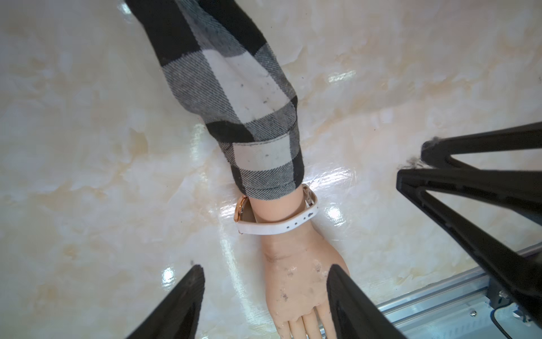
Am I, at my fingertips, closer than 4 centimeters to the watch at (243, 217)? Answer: no
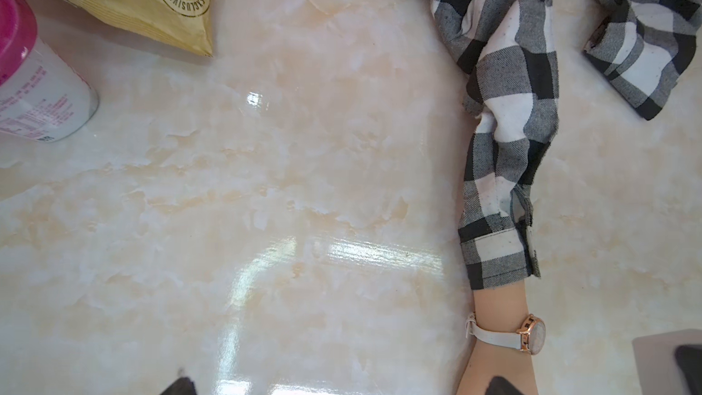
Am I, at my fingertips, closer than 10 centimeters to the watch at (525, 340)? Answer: no
